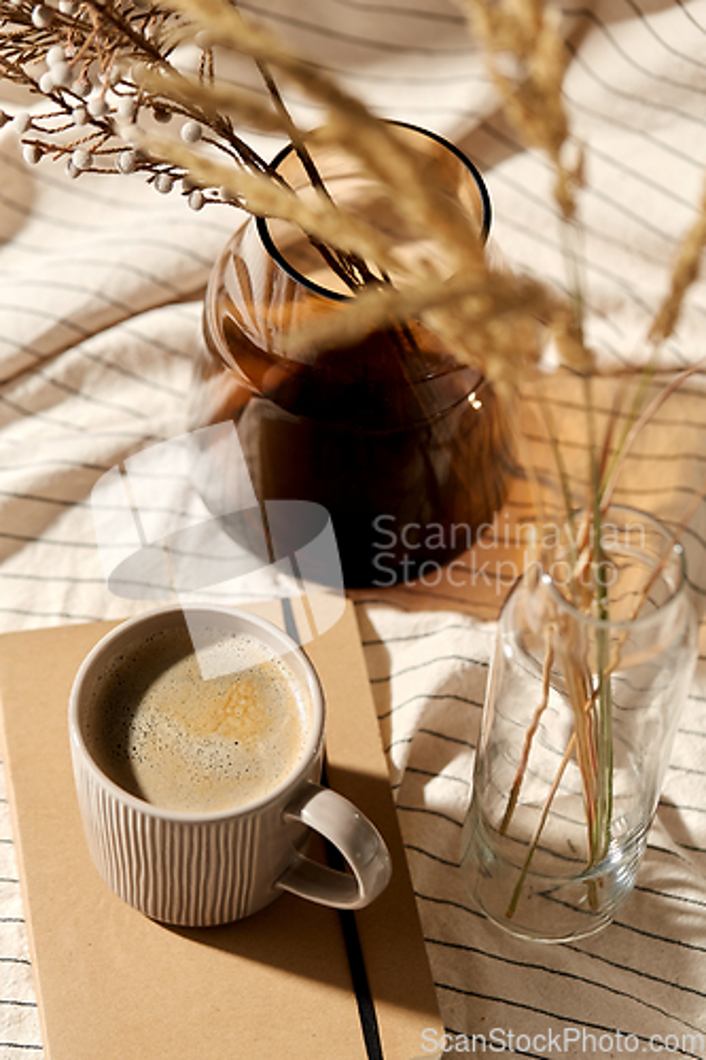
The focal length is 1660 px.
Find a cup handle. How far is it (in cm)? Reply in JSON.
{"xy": [346, 842], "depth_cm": 57.3}
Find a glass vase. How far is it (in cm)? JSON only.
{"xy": [353, 397], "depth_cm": 67.4}
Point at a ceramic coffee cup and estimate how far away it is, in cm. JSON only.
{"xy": [221, 836], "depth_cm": 57.6}
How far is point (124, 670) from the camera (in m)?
0.615
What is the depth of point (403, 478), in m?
0.698
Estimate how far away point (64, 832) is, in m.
0.658
